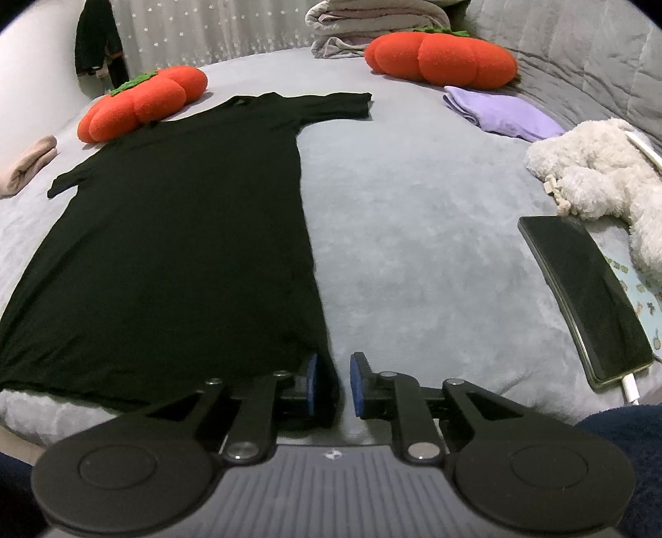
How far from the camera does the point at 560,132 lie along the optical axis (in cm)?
36.0

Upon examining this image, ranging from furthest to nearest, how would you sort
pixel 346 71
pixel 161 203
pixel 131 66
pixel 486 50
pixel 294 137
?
pixel 131 66 > pixel 346 71 > pixel 486 50 > pixel 294 137 > pixel 161 203

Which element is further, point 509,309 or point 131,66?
point 131,66

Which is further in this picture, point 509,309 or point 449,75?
point 449,75

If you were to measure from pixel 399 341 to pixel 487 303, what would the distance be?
0.07m

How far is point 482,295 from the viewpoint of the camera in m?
0.20

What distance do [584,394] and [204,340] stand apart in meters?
0.25

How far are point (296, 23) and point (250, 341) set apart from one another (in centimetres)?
267.5

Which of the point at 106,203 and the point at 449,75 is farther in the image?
the point at 449,75

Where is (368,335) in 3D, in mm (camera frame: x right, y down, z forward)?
(22, 29, 185)

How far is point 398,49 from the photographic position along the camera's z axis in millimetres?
517

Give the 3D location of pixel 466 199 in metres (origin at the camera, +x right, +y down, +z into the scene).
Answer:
(0.129, -0.084, 0.270)

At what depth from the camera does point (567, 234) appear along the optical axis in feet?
0.73

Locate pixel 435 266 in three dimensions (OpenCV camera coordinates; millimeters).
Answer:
(75, -15, 217)

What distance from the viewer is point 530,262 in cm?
21.5

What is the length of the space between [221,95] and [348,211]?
63.2 centimetres

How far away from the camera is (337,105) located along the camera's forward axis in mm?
444

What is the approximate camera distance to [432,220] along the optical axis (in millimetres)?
251

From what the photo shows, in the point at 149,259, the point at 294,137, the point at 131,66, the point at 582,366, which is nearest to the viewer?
the point at 582,366

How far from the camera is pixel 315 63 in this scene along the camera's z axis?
82.6cm

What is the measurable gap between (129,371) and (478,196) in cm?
33.6

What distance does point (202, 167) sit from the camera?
0.34 metres

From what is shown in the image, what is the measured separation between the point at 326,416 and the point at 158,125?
0.67 m
